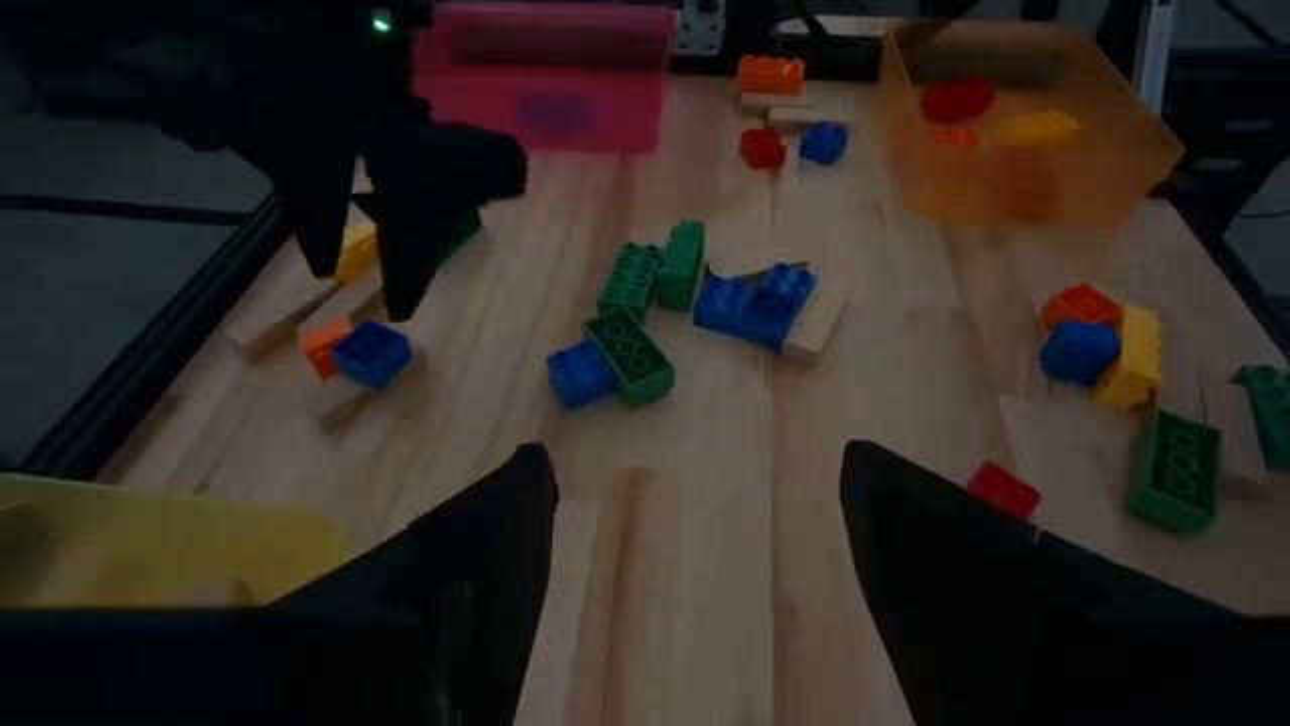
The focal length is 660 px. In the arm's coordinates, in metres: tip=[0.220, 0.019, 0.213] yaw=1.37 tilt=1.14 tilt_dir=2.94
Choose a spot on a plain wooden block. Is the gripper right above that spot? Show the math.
Plain wooden block: at (813, 329)
Going straight down, the gripper lands: below the picture
Error right in the picture: about 0.094 m
Error up in the picture: about 0.256 m
Picture right, in the arm's axes = (cos(yaw), sin(yaw)) = (cos(1.37), sin(1.37)) = (0.199, 0.980)
Picture up, in the arm's axes = (-sin(yaw), cos(yaw)) = (-0.980, 0.199)
Move = error right * picture right + error up * picture up = 0.094 * (0.199, 0.980) + 0.256 * (-0.980, 0.199) = (-0.232, 0.143) m
Target = tip + move = (0.220, 0.019) + (-0.232, 0.143) = (-0.012, 0.162) m
Length of the move = sqrt((-0.232)^2 + 0.143^2) = 0.273 m
Lined up (within 0.02 m)? 0.273 >= 0.02, so no
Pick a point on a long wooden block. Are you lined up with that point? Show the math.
Long wooden block: at (263, 329)
Going straight down, the gripper lands: below the picture
Error right in the picture: about -0.271 m
Error up in the picture: about 0.262 m
Picture right, in the arm's axes = (cos(yaw), sin(yaw)) = (cos(1.37), sin(1.37)) = (0.199, 0.980)
Picture up, in the arm's axes = (-sin(yaw), cos(yaw)) = (-0.980, 0.199)
Move = error right * picture right + error up * picture up = -0.271 * (0.199, 0.980) + 0.262 * (-0.980, 0.199) = (-0.311, -0.213) m
Target = tip + move = (0.220, 0.019) + (-0.311, -0.213) = (-0.091, -0.194) m
Length of the move = sqrt((-0.311)^2 + (-0.213)^2) = 0.377 m
Lined up (within 0.02 m)? 0.377 >= 0.02, so no
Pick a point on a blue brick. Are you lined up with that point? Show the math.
Blue brick: at (1081, 345)
Going straight down, the gripper lands: below the picture
Error right in the picture: about 0.252 m
Error up in the picture: about 0.227 m
Picture right, in the arm's axes = (cos(yaw), sin(yaw)) = (cos(1.37), sin(1.37)) = (0.199, 0.980)
Picture up, in the arm's axes = (-sin(yaw), cos(yaw)) = (-0.980, 0.199)
Move = error right * picture right + error up * picture up = 0.252 * (0.199, 0.980) + 0.227 * (-0.980, 0.199) = (-0.172, 0.292) m
Target = tip + move = (0.220, 0.019) + (-0.172, 0.292) = (0.048, 0.311) m
Length of the move = sqrt((-0.172)^2 + 0.292^2) = 0.339 m
Lined up (within 0.02 m)? 0.339 >= 0.02, so no
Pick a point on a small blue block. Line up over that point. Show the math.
Small blue block: at (373, 351)
Going straight down, the gripper lands: below the picture
Error right in the picture: about -0.177 m
Error up in the picture: about 0.219 m
Picture right, in the arm's axes = (cos(yaw), sin(yaw)) = (cos(1.37), sin(1.37)) = (0.199, 0.980)
Picture up, in the arm's axes = (-sin(yaw), cos(yaw)) = (-0.980, 0.199)
Move = error right * picture right + error up * picture up = -0.177 * (0.199, 0.980) + 0.219 * (-0.980, 0.199) = (-0.250, -0.130) m
Target = tip + move = (0.220, 0.019) + (-0.250, -0.130) = (-0.030, -0.111) m
Length of the move = sqrt((-0.250)^2 + (-0.130)^2) = 0.282 m
Lined up already (within 0.02 m)? 0.282 >= 0.02, so no
